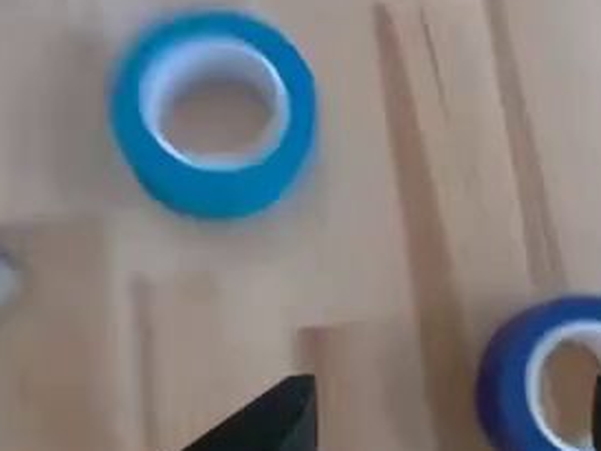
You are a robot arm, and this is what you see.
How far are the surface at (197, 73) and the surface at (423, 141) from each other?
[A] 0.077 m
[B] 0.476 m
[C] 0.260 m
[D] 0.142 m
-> [A] 0.077 m
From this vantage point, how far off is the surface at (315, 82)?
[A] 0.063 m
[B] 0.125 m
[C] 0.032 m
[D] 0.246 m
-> [D] 0.246 m
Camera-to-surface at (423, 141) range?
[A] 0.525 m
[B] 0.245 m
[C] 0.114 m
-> [B] 0.245 m
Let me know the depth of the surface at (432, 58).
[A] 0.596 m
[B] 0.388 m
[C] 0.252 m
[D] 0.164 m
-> [C] 0.252 m
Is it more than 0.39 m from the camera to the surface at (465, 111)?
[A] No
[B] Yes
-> [A] No
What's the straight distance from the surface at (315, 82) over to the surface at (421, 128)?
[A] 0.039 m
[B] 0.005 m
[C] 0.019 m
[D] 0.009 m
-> [A] 0.039 m
